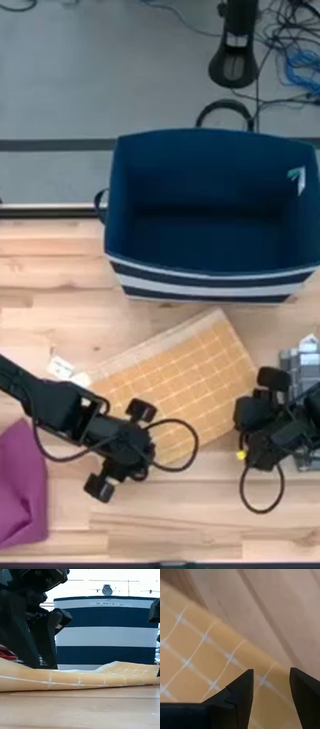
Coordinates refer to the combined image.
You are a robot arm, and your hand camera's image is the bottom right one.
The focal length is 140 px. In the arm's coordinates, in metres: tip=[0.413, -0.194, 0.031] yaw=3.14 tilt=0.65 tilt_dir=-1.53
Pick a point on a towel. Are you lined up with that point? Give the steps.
Towel: at (169, 658)
Where the gripper would land if lowered straight down: (272, 679)
Gap right in the image ≈ -0.103 m
Gap up in the image ≈ 0.021 m
Image right, in the arm's axes = (cos(yaw), sin(yaw)) = (cos(3.14), sin(3.14)) = (-1.000, 0.002)
Image up, in the arm's axes = (-sin(yaw), cos(yaw)) = (-0.002, -1.000)
Move = gap right × image right + gap up × image up = -0.103 × (-1.000, 0.002) + 0.021 × (-0.002, -1.000) = (0.103, -0.021) m
Goal = tip + move = (0.413, -0.194) + (0.103, -0.021) = (0.516, -0.215) m
Length of the move = √(0.103² + (-0.021)²) = 0.105 m
Lined up (within 0.02 m)? 0.105 ≥ 0.02, so no
